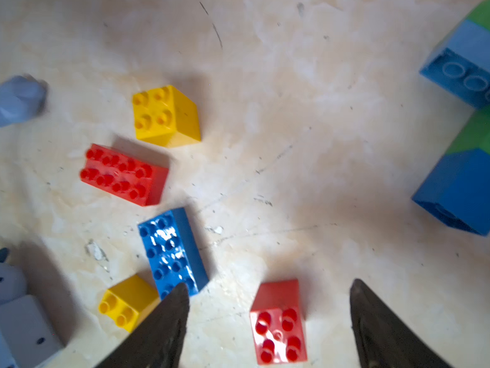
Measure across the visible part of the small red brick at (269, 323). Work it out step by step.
True size ≈ 3.3 cm
Endpoints: (250, 326), (304, 320)
Apparent size = √((304 − 250)² + (326 − 320)²) = 54 px
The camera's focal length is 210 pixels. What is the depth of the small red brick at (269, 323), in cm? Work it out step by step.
Distance = focal length × true size / apparent size = 210 × 3.3 / 54 = 12.8 cm
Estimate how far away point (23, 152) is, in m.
0.210
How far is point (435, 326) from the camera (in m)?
0.152
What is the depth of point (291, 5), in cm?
17.8
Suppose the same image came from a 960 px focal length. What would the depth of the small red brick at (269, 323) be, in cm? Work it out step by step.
Distance = focal length × true size / apparent size = 960 × 3.3 / 54 = 58.7 cm
